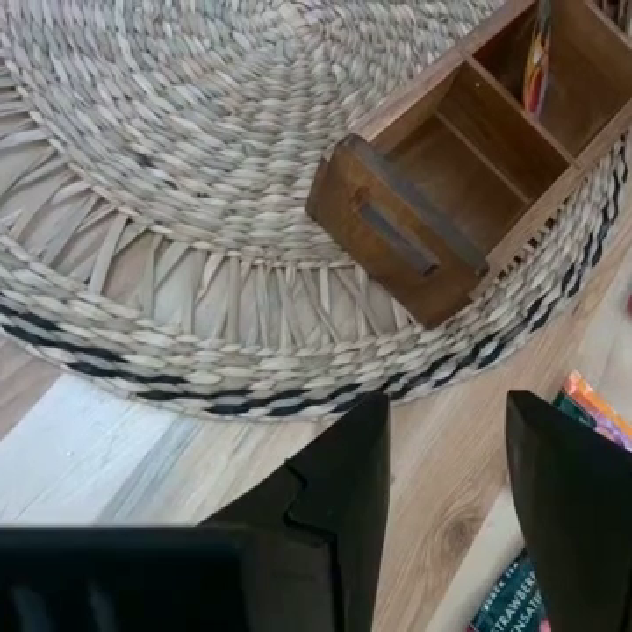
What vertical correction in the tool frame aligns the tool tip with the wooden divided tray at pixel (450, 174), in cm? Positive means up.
2.9
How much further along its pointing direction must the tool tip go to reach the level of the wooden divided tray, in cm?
17.8
